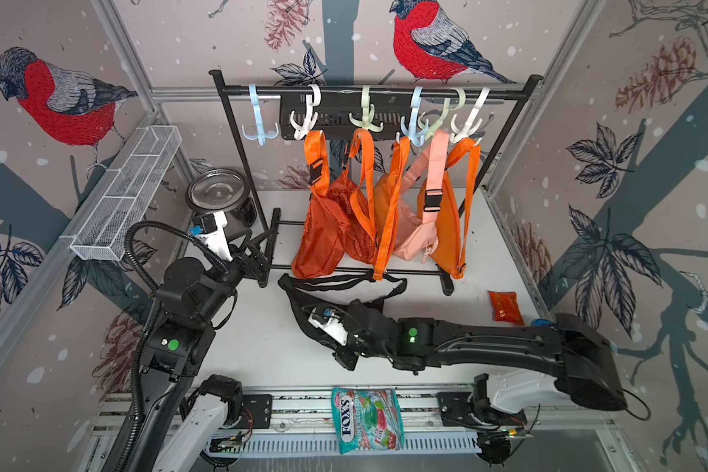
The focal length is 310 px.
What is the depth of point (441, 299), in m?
0.947
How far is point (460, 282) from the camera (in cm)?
97.0
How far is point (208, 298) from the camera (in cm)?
49.2
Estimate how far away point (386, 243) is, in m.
0.822
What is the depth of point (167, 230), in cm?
49.5
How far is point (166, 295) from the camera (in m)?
0.435
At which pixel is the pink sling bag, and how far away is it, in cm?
(417, 240), 85.7 cm
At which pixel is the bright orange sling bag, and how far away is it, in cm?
(452, 224), 89.5 cm
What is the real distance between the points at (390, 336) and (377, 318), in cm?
4.7
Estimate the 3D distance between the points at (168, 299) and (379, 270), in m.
0.573
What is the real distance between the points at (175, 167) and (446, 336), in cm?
105.4
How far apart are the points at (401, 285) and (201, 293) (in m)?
0.655
